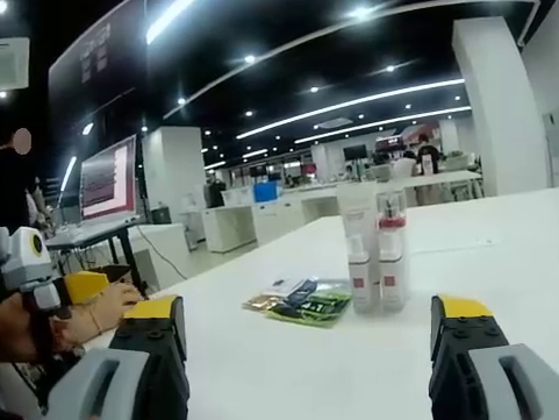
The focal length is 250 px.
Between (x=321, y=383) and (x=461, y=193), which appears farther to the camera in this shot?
(x=461, y=193)

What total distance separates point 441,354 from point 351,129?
548.7 cm

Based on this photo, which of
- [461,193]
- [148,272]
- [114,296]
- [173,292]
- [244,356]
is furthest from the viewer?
[461,193]

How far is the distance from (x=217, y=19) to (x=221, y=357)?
2.962 metres

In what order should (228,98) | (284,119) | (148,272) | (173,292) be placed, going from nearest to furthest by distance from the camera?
1. (173,292)
2. (148,272)
3. (228,98)
4. (284,119)

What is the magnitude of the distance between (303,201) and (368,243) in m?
2.551

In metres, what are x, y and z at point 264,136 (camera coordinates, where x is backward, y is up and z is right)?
(-5.349, 1.636, -0.358)

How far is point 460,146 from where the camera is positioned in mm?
4116

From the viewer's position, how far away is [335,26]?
2.178m

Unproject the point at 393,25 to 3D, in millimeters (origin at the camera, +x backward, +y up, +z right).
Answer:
(-2218, 2355, 1393)

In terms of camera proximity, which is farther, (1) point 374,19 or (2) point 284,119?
(2) point 284,119

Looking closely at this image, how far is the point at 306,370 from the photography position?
9.33 inches

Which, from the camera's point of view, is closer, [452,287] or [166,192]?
[452,287]

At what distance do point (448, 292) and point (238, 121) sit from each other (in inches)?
218.34

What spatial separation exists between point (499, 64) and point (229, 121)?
5.235 metres

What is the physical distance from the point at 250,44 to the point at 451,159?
3.603 m

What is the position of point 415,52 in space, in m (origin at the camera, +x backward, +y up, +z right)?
(-2.768, 2.403, 2.034)

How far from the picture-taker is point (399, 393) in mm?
163

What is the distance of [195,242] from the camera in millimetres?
4433

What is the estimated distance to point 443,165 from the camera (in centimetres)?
331.2

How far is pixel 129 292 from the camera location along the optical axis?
44.0cm

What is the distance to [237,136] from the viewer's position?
17.671 ft

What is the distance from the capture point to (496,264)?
1.018ft
